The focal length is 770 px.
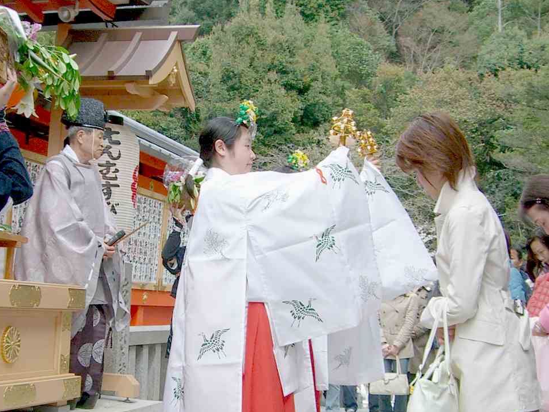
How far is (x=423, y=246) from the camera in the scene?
3932mm

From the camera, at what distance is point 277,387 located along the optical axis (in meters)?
3.54

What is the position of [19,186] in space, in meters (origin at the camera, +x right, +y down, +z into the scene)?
(-0.85, -0.07, 2.54)

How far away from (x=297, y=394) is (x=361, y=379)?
1.45ft

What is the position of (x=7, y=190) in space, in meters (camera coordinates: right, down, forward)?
(-0.87, -0.05, 2.47)

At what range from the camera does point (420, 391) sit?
111 inches

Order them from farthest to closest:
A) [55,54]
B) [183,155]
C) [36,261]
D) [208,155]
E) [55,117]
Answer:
[183,155]
[55,117]
[36,261]
[208,155]
[55,54]

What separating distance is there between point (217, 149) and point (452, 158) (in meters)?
1.36

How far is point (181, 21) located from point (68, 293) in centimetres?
3827

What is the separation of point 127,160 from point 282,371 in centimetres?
534

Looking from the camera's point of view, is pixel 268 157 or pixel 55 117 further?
pixel 268 157

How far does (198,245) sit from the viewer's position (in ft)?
12.2

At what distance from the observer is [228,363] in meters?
3.47

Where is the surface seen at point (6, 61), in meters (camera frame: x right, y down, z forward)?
(-0.97, -0.52, 2.76)

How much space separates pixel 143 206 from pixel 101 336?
659cm

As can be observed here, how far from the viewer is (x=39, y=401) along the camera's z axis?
452cm

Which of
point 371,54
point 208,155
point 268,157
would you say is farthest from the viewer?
point 371,54

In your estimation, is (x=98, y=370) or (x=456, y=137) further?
(x=98, y=370)

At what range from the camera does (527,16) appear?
47.0m

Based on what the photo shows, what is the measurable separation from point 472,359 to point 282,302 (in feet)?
3.27

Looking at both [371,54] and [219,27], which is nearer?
[219,27]

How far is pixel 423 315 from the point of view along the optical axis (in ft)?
9.98

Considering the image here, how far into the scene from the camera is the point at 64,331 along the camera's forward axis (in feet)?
16.2
